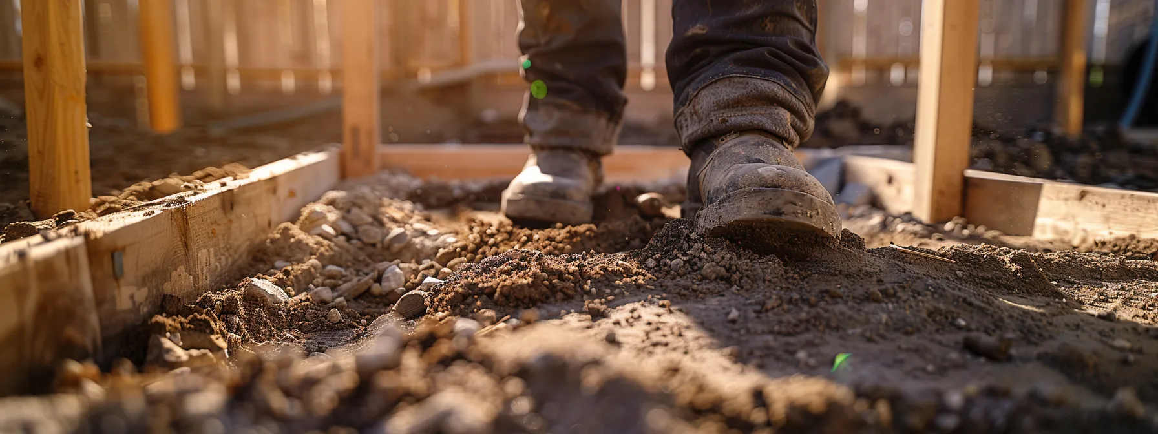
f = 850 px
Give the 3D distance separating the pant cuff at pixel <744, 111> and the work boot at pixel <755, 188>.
14.9 centimeters

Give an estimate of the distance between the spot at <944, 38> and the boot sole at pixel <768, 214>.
46.1 centimeters

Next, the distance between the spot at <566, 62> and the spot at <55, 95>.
56.0 centimeters

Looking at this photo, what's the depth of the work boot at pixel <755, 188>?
67.7 centimeters

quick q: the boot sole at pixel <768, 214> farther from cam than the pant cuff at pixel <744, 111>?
No

